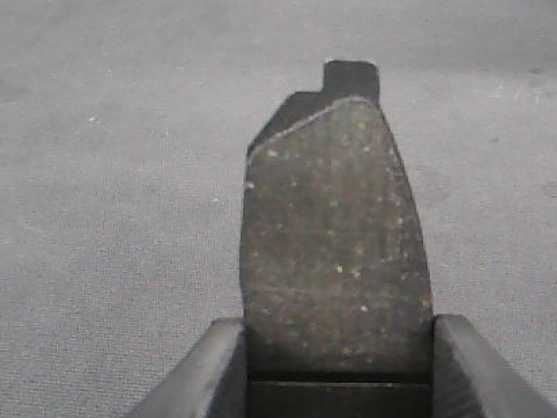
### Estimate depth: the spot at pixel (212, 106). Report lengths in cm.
The depth is 65.6 cm.

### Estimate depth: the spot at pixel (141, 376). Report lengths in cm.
The depth is 40.9 cm.

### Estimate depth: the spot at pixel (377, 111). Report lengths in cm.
The depth is 12.7 cm.

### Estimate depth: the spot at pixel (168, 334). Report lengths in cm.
The depth is 43.2 cm.

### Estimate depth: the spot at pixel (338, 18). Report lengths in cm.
The depth is 81.1 cm.

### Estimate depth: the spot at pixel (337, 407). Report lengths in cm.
The depth is 12.8 cm.

